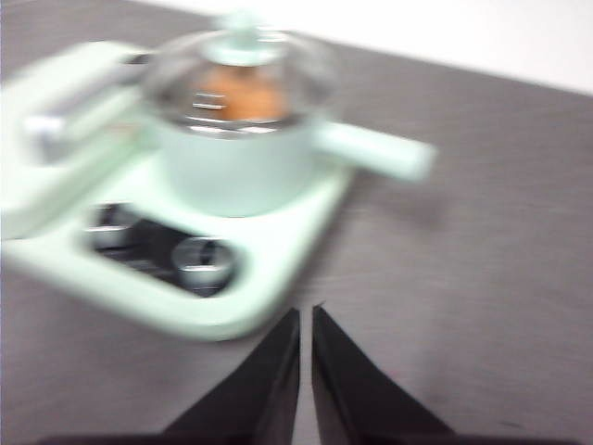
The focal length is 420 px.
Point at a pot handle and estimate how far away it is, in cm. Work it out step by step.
Location: (402, 158)
Endpoints: (371, 170), (380, 133)
Span in the image = √((380 − 371)² + (170 − 133)²) = 38 px
Real span ≈ 2.9 cm
Distance from the camera = focal length × real span ÷ span in the image = 420 × 2.9 ÷ 38 = 32.1 cm
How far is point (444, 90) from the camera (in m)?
0.608
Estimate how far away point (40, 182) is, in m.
0.315
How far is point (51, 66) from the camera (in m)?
0.443
